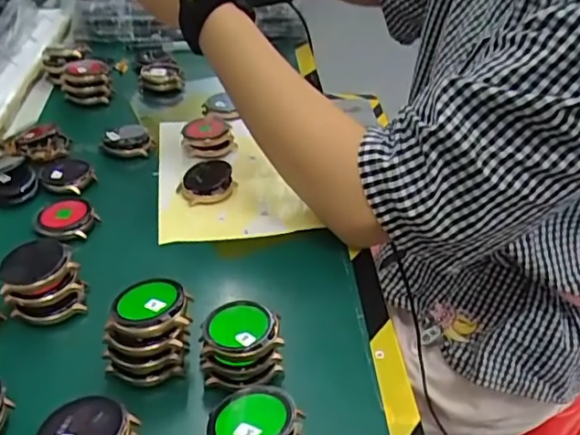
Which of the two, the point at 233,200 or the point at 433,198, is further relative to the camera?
the point at 233,200

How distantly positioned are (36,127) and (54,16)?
0.271 m

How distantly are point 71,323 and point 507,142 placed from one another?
31.3 cm

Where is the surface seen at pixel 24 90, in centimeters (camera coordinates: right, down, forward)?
(-28.7, -13.7, 63.8)

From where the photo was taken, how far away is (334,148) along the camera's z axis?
0.429 meters

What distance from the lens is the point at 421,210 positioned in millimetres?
403

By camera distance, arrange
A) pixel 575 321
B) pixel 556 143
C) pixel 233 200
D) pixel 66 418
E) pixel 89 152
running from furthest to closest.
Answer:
1. pixel 575 321
2. pixel 89 152
3. pixel 233 200
4. pixel 556 143
5. pixel 66 418

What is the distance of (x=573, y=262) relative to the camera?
1.843ft

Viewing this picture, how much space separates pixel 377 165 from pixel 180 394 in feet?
0.649

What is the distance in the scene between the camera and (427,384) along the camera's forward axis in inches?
25.47

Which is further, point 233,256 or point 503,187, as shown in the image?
point 233,256

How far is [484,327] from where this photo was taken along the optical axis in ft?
2.094

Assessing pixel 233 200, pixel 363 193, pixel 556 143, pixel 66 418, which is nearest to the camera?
pixel 66 418

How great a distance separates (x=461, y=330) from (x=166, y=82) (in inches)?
16.89

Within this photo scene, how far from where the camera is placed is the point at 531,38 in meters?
0.369

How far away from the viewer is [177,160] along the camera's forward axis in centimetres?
55.0

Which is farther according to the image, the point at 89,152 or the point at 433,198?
the point at 89,152

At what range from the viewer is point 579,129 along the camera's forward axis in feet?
1.202

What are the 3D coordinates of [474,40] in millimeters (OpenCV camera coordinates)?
(173, -166, 552)

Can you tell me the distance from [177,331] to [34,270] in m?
0.109

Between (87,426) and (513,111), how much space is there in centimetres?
30.3

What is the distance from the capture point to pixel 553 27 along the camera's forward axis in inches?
14.23

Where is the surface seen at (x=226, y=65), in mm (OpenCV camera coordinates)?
(-49, -118, 456)
